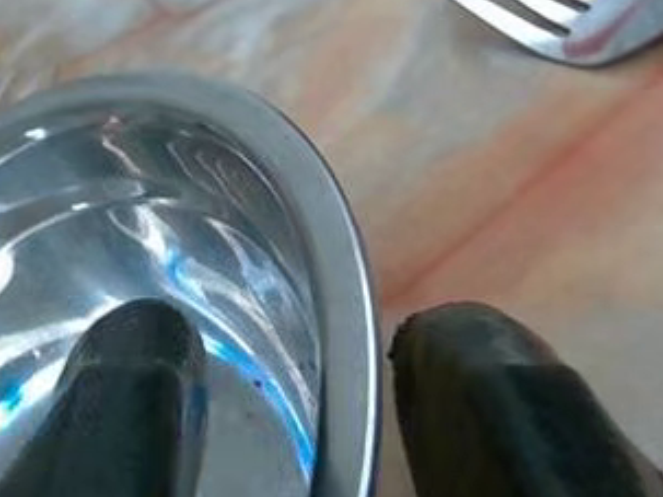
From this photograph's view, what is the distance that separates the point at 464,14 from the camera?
19.1 centimetres

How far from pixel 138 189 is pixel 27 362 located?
43mm

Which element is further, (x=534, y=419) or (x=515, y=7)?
(x=515, y=7)

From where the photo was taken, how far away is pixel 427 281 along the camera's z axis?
0.498ft

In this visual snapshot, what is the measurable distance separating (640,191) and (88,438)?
104mm

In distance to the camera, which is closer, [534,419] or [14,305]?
[534,419]

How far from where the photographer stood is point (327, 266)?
0.356ft

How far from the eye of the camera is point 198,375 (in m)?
0.085

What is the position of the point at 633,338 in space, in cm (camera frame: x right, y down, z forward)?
(4.2, 1.3, 12.9)

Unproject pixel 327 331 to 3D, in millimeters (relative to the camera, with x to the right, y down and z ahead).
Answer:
(-1, 10, 99)

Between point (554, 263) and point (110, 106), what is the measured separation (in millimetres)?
77

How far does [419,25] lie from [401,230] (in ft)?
0.186

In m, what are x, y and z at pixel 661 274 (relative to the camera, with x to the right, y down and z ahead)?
(0.047, 0.004, 0.133)

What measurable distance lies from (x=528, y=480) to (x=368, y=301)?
3.8cm

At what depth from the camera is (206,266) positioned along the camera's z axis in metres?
0.152

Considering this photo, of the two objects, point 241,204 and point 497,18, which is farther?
point 497,18

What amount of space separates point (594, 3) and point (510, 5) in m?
0.019

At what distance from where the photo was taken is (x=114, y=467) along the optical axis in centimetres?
6.5

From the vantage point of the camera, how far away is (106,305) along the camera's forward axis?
0.167 metres

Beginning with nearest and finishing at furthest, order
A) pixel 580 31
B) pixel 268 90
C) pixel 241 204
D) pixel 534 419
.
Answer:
pixel 534 419 < pixel 241 204 < pixel 580 31 < pixel 268 90

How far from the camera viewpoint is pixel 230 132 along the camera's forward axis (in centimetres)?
13.4

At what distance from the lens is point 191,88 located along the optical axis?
0.467 ft

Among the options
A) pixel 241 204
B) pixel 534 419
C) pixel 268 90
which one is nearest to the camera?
pixel 534 419
